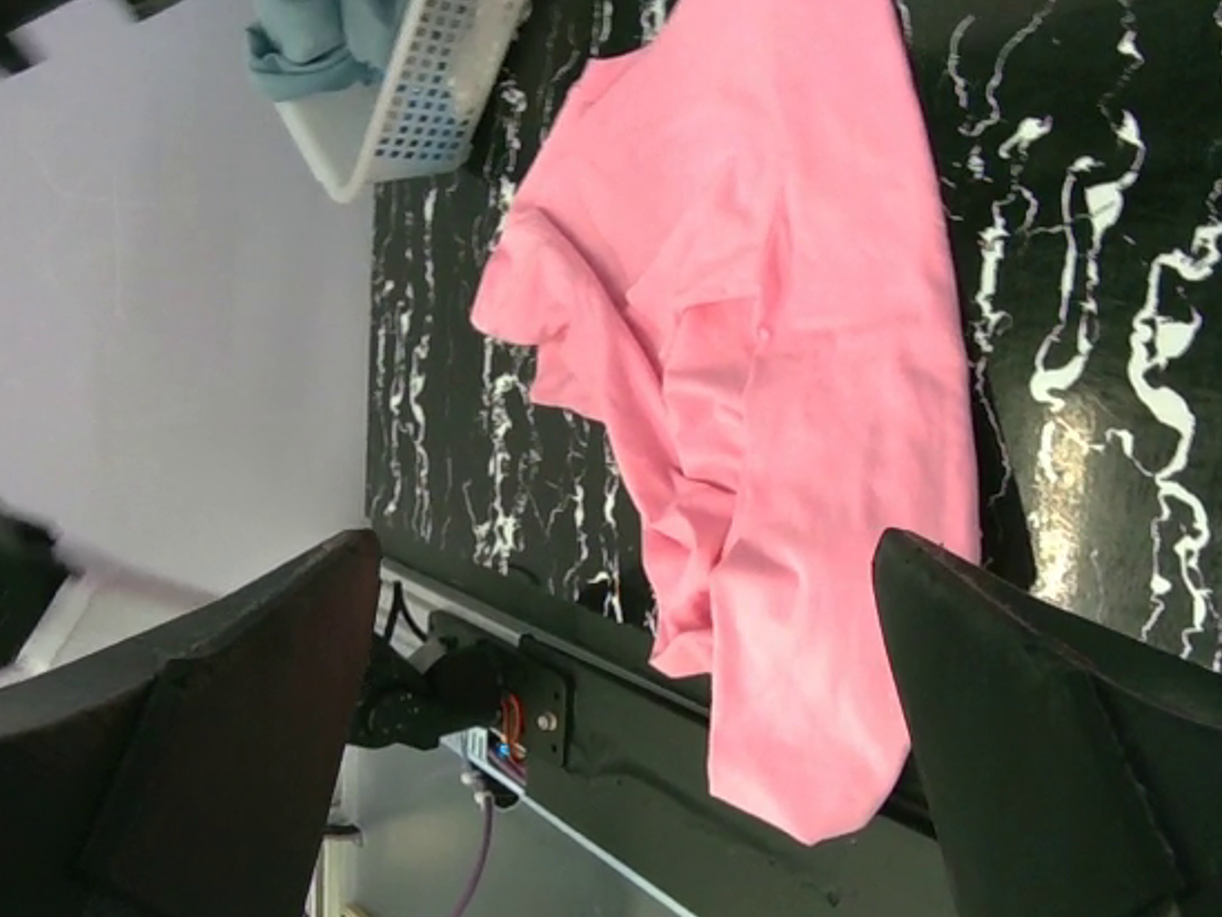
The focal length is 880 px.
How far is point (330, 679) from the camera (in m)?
0.123
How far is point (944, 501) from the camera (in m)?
0.380
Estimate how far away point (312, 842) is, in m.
0.118
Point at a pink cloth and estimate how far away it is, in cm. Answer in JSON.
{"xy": [722, 265], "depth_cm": 48.7}
